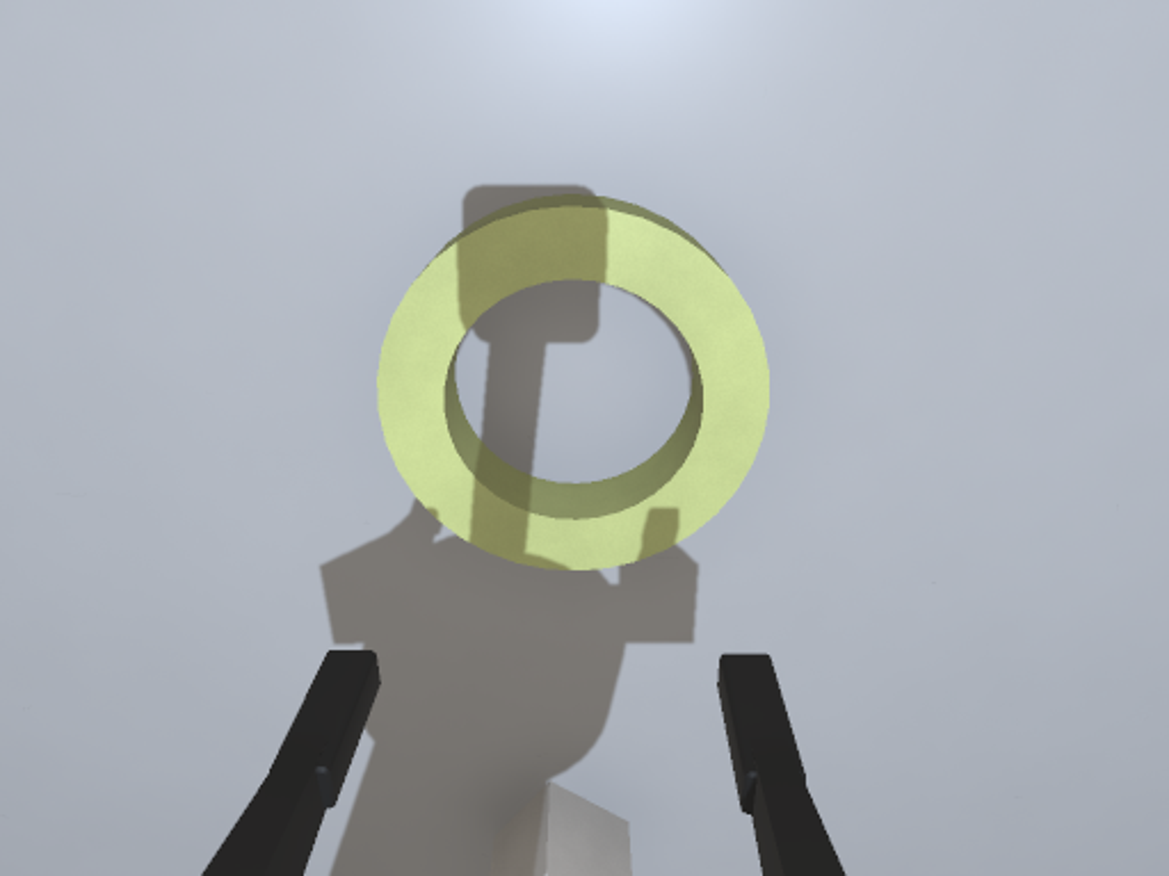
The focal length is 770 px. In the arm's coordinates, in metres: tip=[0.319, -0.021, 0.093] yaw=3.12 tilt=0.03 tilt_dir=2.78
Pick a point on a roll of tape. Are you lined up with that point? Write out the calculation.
Roll of tape: at (546, 507)
Where the gripper would land: (561, 402)
Error right in the image ≈ -0.004 m
Error up in the image ≈ -0.029 m
Image right, in the arm's axes = (cos(yaw), sin(yaw)) = (cos(3.12), sin(3.12)) = (-1.000, 0.022)
Image up, in the arm's axes = (-sin(yaw), cos(yaw)) = (-0.022, -1.000)
Move = error right × image right + error up × image up = -0.004 × (-1.000, 0.022) + (-0.029) × (-0.022, -1.000) = (0.005, 0.029) m
Target = tip + move = (0.319, -0.021) + (0.005, 0.029) = (0.324, 0.008) m
Length of the move = √(0.005² + 0.029²) = 0.029 m
Lined up (within 0.02 m)? 0.029 ≥ 0.02, so no
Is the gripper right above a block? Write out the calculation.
Block: at (562, 838)
Where the gripper would land: (561, 402)
Error right in the image ≈ -0.002 m
Error up in the image ≈ -0.176 m
Image right, in the arm's axes = (cos(yaw), sin(yaw)) = (cos(3.12), sin(3.12)) = (-1.000, 0.022)
Image up, in the arm's axes = (-sin(yaw), cos(yaw)) = (-0.022, -1.000)
Move = error right × image right + error up × image up = -0.002 × (-1.000, 0.022) + (-0.176) × (-0.022, -1.000) = (0.006, 0.176) m
Target = tip + move = (0.319, -0.021) + (0.006, 0.176) = (0.325, 0.155) m
Length of the move = √(0.006² + 0.176²) = 0.176 m
Lined up (within 0.02 m)? 0.176 ≥ 0.02, so no
